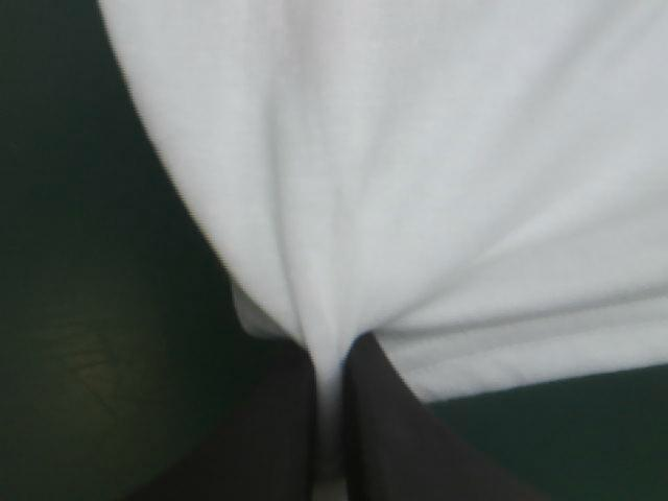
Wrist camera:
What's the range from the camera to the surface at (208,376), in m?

About 0.208m

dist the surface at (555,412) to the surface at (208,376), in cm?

About 14.0cm

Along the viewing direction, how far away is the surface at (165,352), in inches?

About 8.1in

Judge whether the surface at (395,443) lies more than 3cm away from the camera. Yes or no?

Yes

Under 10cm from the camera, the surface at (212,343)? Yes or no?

No

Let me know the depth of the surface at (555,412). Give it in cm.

About 20.9cm

